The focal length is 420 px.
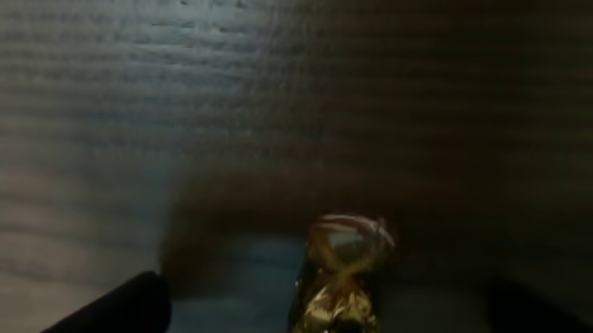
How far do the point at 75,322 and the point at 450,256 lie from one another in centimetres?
7.2

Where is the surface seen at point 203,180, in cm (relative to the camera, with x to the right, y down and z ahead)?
(-2.0, 0.3, 9.1)

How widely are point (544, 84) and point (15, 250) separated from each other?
0.12 m

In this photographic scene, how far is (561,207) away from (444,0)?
0.162ft

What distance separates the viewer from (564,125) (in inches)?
2.99

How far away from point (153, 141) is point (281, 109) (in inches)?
1.12

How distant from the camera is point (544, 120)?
7.6 cm

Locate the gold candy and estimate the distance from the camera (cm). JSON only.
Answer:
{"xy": [337, 305], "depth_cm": 8.7}

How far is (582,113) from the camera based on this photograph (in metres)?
0.07

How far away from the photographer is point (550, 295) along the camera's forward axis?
0.298 ft

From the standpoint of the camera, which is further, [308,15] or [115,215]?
[115,215]

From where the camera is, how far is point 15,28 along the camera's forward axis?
8.4cm

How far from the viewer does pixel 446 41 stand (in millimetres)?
73

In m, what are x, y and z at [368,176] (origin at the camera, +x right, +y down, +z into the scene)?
(0.015, 0.002, 0.085)

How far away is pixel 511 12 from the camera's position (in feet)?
0.23

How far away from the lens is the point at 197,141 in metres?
0.09

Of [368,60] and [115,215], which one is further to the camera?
[115,215]

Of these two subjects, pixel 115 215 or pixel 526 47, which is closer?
pixel 526 47
